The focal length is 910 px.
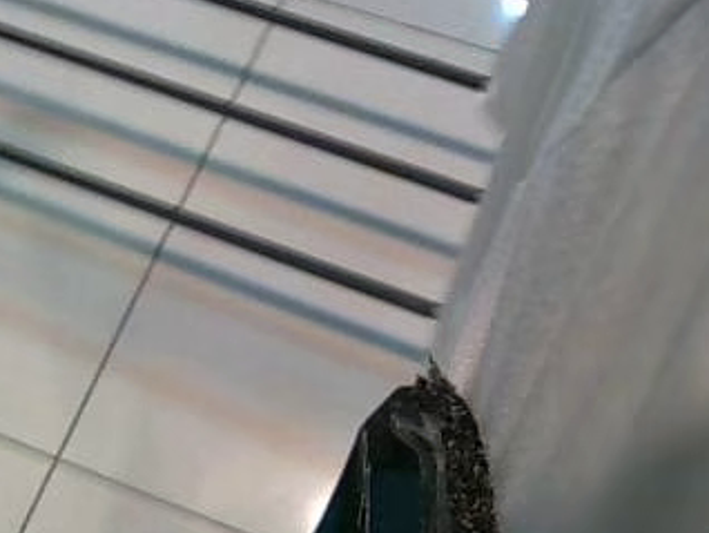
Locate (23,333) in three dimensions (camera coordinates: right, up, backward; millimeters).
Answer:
(-325, -66, -877)

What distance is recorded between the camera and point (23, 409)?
0.853 meters

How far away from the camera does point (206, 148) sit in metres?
0.928

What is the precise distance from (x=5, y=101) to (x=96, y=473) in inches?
15.94

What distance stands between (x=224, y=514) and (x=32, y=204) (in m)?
0.372

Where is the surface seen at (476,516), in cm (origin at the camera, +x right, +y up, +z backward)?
(1.0, -2.1, -7.5)

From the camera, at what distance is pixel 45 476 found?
0.832 meters

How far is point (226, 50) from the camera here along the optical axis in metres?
0.963

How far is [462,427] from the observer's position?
8.4cm

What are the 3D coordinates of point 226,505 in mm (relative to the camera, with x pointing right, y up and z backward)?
(-119, -221, -823)

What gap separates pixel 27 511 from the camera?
818 millimetres

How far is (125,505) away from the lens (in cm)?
82.3

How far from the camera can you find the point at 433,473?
0.077m

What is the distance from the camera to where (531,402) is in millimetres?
78

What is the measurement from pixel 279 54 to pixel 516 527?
0.926 meters
